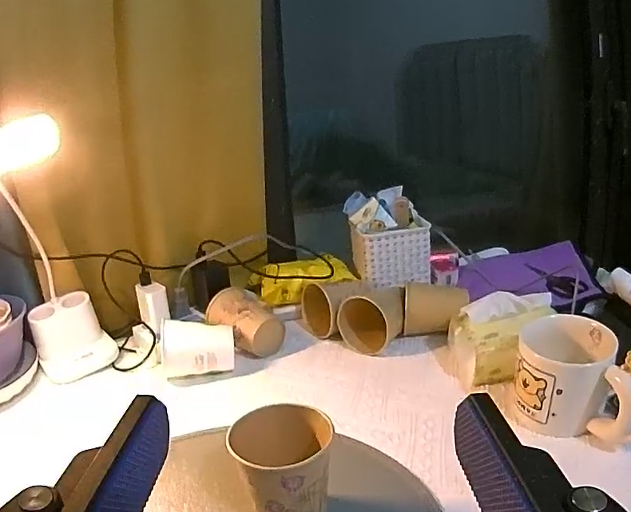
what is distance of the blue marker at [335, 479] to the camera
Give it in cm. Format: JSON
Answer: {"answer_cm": null}
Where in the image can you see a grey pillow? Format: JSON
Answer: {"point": null}
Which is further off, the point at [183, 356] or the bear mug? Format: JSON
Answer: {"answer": "point at [183, 356]"}
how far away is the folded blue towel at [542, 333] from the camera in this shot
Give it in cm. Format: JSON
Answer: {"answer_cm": null}
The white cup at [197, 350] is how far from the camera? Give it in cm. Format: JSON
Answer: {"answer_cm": 53.8}
